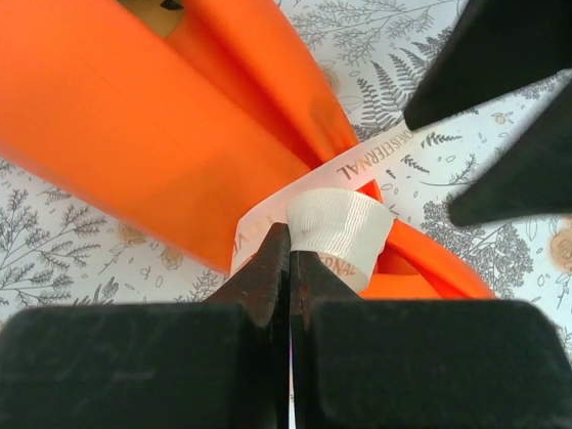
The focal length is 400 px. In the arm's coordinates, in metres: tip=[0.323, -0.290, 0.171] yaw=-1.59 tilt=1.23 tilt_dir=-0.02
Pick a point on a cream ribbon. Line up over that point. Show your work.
Cream ribbon: at (337, 224)
Spot straight below the gripper: (290, 234)
Gap right in the image ≈ 0.015 m
Gap up in the image ≈ -0.005 m (measured parallel to the ground, though from here the point appears above the landing spot)
Image right, in the arm's axes = (cos(yaw), sin(yaw)) = (cos(-1.59), sin(-1.59)) = (-0.019, -1.000)
Image up, in the arm's axes = (-sin(yaw), cos(yaw)) = (1.000, -0.019)
Move = gap right × image right + gap up × image up = 0.015 × (-0.019, -1.000) + (-0.005) × (1.000, -0.019) = (-0.005, -0.015) m
New position = tip + move = (0.323, -0.290) + (-0.005, -0.015) = (0.318, -0.305) m
Distance to move = √((-0.005)² + (-0.015)²) = 0.016 m
Already lined up (within 0.02 m)? 0.016 < 0.02, so yes
